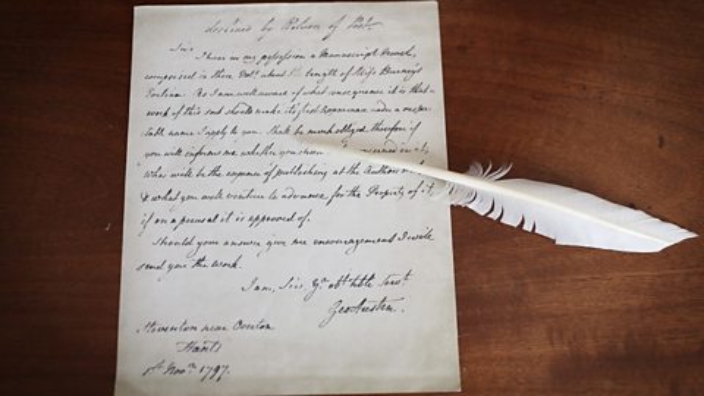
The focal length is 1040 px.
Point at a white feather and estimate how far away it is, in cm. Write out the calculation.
Pixel: (543, 206)
Opposite edges: (308, 144), (695, 235)
Span in pixels = √((695 - 308)² + (235 - 144)²) = 398 px
Real span ≈ 24.0 cm
Depth = focal length · real span / span in pixels = 1040 · 24.0 / 398 = 62.7 cm
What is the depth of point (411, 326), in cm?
62.1
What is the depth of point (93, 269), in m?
0.625
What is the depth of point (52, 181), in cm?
63.8
